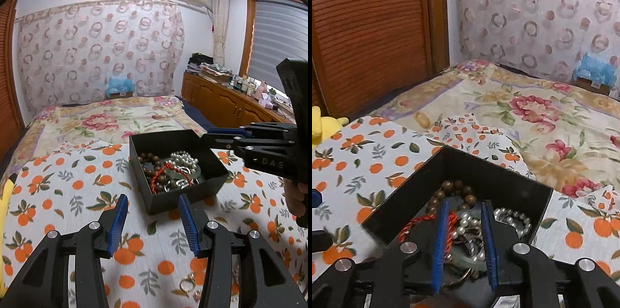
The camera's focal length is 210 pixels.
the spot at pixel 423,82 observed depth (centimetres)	112.7
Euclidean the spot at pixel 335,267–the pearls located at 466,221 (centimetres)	14.9
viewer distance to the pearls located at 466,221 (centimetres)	19.9
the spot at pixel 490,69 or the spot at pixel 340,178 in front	spot at pixel 340,178
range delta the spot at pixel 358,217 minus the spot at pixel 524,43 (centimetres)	-152.3
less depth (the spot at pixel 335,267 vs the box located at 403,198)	spot at pixel 335,267
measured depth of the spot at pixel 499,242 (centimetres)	8.5
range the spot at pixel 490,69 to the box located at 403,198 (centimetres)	124.6
